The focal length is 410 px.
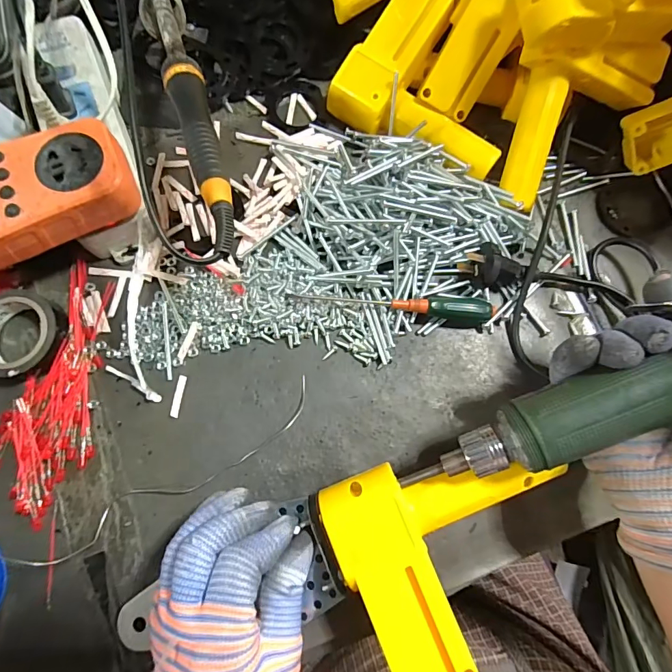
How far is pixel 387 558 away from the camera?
22.5 cm

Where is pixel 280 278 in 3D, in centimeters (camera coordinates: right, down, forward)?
(-4.1, -4.2, 30.9)

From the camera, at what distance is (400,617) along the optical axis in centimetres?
21.8

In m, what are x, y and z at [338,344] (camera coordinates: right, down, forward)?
(0.001, 0.007, 0.306)

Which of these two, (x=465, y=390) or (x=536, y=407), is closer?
(x=536, y=407)

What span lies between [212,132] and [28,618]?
32.1 cm

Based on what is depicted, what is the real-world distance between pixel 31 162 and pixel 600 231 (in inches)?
16.50

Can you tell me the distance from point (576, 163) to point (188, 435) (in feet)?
1.256

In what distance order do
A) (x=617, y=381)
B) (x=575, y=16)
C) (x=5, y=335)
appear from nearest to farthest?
(x=617, y=381), (x=575, y=16), (x=5, y=335)

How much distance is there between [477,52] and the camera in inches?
12.50

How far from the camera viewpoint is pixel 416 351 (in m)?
0.310

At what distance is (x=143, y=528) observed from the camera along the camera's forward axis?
26.9 cm

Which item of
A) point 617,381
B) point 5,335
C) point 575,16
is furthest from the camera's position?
point 5,335

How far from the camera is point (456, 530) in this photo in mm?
276

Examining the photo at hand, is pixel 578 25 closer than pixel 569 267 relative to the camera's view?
Yes

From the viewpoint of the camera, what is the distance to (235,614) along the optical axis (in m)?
0.188

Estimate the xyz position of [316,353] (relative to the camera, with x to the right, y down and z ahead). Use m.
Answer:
(-0.015, 0.014, 0.303)

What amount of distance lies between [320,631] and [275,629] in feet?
0.203

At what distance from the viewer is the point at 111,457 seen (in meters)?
0.280

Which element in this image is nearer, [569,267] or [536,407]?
[536,407]

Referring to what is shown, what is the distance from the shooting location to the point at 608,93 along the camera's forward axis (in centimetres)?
32.3

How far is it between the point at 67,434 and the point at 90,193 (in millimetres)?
161

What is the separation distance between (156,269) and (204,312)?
53mm
